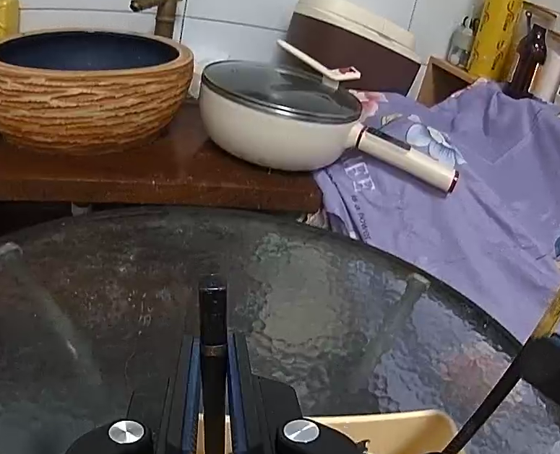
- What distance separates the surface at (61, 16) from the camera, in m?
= 0.81
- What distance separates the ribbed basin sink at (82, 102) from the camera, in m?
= 0.55
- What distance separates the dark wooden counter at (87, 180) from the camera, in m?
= 0.58
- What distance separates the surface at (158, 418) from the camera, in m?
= 0.08
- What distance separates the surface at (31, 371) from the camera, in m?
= 0.32
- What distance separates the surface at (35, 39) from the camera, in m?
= 0.71
